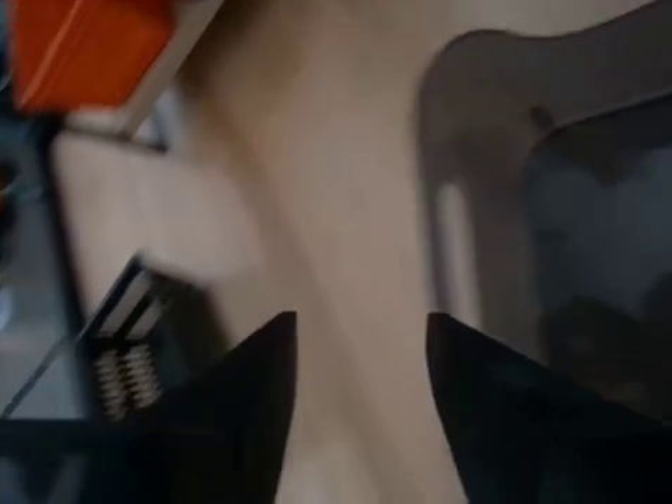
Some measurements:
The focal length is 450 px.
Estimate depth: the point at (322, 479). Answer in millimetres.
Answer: Its depth is about 256 millimetres.
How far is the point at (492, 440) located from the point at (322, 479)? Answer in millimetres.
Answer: The distance is about 209 millimetres.
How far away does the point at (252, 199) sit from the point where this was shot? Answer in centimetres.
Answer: Around 31.7 centimetres.
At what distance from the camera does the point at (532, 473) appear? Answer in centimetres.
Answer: Somewhere near 6.4 centimetres.
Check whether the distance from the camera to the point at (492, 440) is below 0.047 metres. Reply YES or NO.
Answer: NO.
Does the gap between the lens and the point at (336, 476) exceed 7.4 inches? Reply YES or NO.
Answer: YES.
